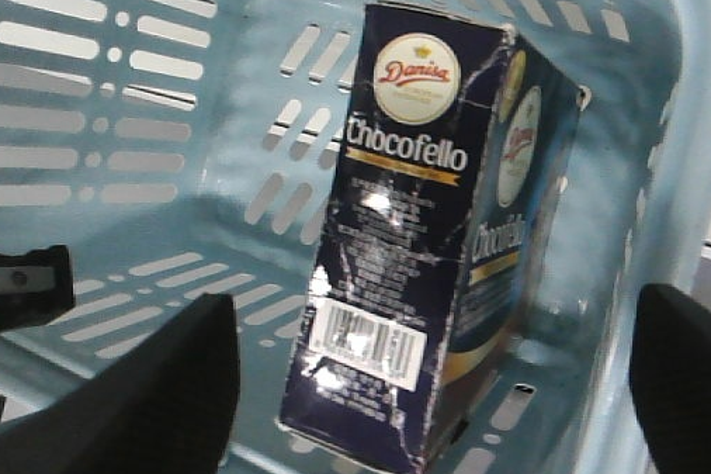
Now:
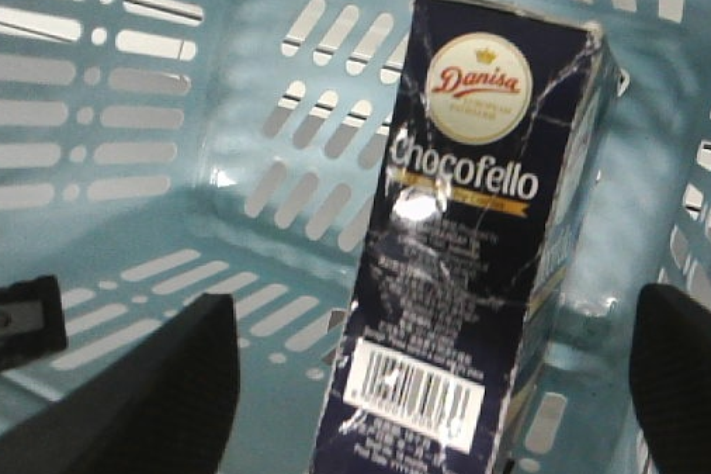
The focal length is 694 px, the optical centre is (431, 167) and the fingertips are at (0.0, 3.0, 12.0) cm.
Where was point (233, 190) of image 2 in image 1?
[235, 199]
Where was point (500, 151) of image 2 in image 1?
[435, 130]
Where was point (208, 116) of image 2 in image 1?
[213, 131]
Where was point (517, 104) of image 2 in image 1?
[448, 91]
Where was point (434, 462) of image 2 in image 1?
[385, 400]
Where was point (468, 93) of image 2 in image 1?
[408, 82]
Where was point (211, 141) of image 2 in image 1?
[215, 154]
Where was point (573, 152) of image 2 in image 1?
[512, 141]
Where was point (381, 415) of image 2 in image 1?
[340, 361]
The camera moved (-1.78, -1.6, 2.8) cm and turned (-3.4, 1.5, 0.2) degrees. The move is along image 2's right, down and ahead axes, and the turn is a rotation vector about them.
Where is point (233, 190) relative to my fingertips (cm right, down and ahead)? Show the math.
In image 1: (235, 199)
Lens distortion: small
Corrected for the turn = (235, 199) rotated by (3.4, -1.5, -0.2) degrees = (215, 159)
Shift in y = 159 − 190 = -31 px
Pixels from centre = 159 − 167 = -8 px
Depth = (focal length × move down − pixels from centre × move ahead) ÷ shift = (694 × (-1.6) − (-8) × 2.8) ÷ (-31) = (-1110.4 − (-22.4)) ÷ (-31) = -1088 ÷ (-31) = 35.1 cm
Right of the camera = (x − centre x) × depth ÷ focal length = (233 − 431) × 35.1 ÷ 694 = -10.0 cm
Down from the camera = (y − centre y) × depth ÷ focal length = (190 − 167) × 35.1 ÷ 694 = 1.2 cm
Offset = (right, down, depth) − fingertips = (-10.0, 1.2, 35.1) − (0.0, 3.0, 12.0) = (-10.0, -1.8, 23.1) cm
Is that point where the fingertips would close? no
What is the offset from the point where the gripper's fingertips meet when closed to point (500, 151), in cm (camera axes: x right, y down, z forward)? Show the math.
In image 1: (435, 130)
Lens distortion: small
Corrected for the turn = (435, 130) rotated by (3.4, -1.5, -0.2) degrees = (417, 89)
Shift in x = 417 − 500 = -83 px
Pixels from centre = 417 − 431 = -14 px
Depth = (focal length × move right − pixels from centre × move ahead) ÷ shift = (694 × (-1.78) − (-14) × 2.8) ÷ (-83) = (-1235.32 − (-39.2)) ÷ (-83) = -1196.12 ÷ (-83) = 14.4 cm
Right of the camera = (x − centre x) × depth ÷ focal length = (500 − 431) × 14.4 ÷ 694 = 1.4 cm
Down from the camera = (y − centre y) × depth ÷ focal length = (151 − 167) × 14.4 ÷ 694 = -0.3 cm
Offset = (right, down, depth) − fingertips = (1.4, -0.3, 14.4) − (0.0, 3.0, 12.0) = (1.4, -3.3, 2.4) cm
Is that point where the fingertips would close? no
